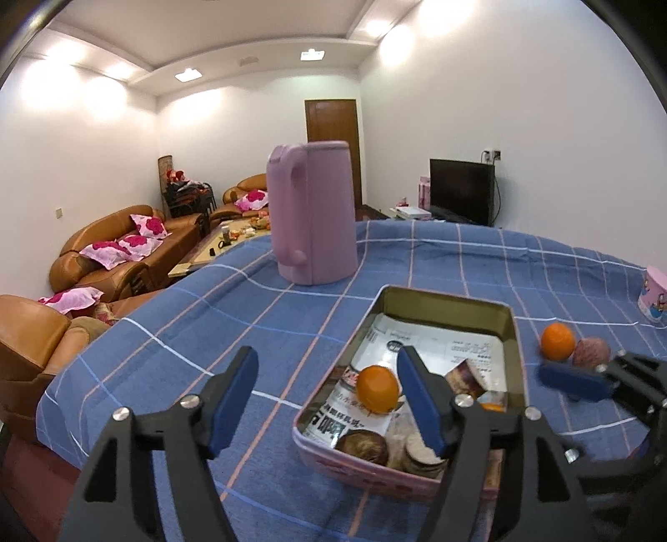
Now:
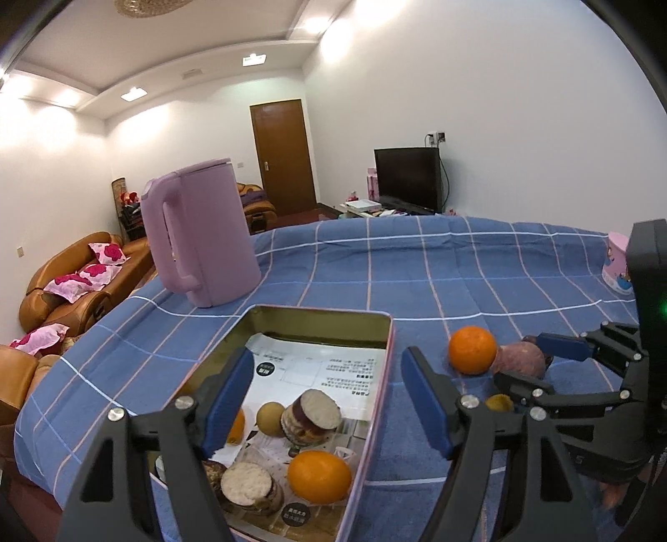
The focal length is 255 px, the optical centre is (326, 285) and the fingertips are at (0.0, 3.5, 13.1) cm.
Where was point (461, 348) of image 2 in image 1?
[554, 338]
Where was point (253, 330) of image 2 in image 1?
[381, 309]
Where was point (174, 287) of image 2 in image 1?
[286, 259]
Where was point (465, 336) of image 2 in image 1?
[555, 329]
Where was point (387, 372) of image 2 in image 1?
[521, 353]
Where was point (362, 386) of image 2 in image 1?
[484, 364]
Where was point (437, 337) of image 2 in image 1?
[528, 331]
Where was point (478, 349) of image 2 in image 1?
[566, 340]
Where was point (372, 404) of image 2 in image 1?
[500, 378]
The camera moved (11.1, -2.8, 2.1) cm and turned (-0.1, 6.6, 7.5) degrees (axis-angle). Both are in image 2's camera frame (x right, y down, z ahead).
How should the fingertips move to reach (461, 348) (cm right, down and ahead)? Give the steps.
Same point in image 1: (554, 338)
Lens distortion: too large to triangulate
Depth ≈ 19.2 cm
Right of the camera ≈ 11.6 cm
Down from the camera ≈ 5.4 cm
From the fingertips = (right, down, depth) - fingertips = (11.6, 5.4, 19.2) - (0.0, 3.5, 13.1) = (11.6, 1.9, 6.1) cm
Between the fingers? no
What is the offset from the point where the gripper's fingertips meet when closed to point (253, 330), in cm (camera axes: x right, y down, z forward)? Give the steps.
Same point in image 1: (381, 309)
Lens distortion: small
Without the rotation = (381, 309) rotated by (0.1, -6.6, -7.5) degrees = (354, 303)
Shift in x = 354 - 253 = 101 px
Pixels from centre = 354 - 326 = 28 px
Depth = (focal length * move right - pixels from centre * move ahead) / shift = (255 * 11.1 - 28 * 2.1) / 101 = (2830.5 - 58.8) / 101 = 2771.7 / 101 = 27.4 cm
Right of the camera ≈ -8.1 cm
Down from the camera ≈ 5.1 cm
From the fingertips = (right, down, depth) - fingertips = (-8.1, 5.1, 27.4) - (0.0, 3.5, 13.1) = (-8.1, 1.6, 14.3) cm
Between the fingers? no
